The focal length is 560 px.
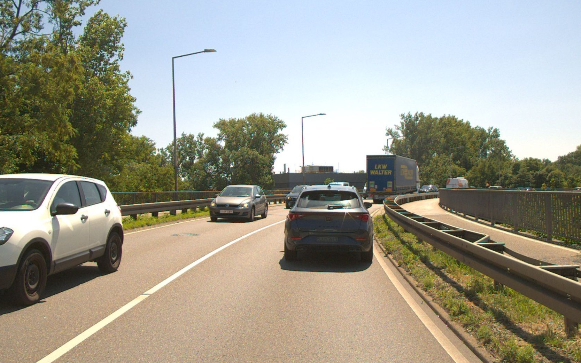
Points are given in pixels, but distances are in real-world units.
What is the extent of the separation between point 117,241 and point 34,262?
8.94 ft

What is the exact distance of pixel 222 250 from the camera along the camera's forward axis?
41.8ft

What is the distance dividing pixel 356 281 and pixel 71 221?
430 cm

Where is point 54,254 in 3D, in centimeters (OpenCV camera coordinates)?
(-311, 92, 744)

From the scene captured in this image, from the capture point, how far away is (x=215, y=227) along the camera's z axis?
19292mm

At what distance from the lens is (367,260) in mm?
10618

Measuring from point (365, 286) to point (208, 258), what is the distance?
4164mm

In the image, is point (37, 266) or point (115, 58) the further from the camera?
point (115, 58)

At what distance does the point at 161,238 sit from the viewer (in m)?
15.3

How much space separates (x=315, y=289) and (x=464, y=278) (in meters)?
2.07

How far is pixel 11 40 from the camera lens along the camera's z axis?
17931mm

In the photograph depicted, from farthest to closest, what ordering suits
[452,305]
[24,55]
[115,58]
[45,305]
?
[115,58] > [24,55] > [45,305] > [452,305]

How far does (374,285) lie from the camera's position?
828cm

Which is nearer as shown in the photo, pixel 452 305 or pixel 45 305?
pixel 452 305

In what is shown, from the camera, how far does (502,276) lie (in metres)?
5.89

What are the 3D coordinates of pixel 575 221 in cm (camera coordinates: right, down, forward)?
(557, 75, 1097)

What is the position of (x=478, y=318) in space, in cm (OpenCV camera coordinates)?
(188, 131, 561)

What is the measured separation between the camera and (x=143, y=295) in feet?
24.9

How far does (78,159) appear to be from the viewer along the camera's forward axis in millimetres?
19738

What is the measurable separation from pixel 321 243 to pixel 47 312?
4.71 meters

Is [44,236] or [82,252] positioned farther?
[82,252]

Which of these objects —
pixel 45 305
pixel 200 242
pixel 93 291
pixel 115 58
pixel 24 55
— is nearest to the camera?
pixel 45 305

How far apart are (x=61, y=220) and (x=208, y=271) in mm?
2745
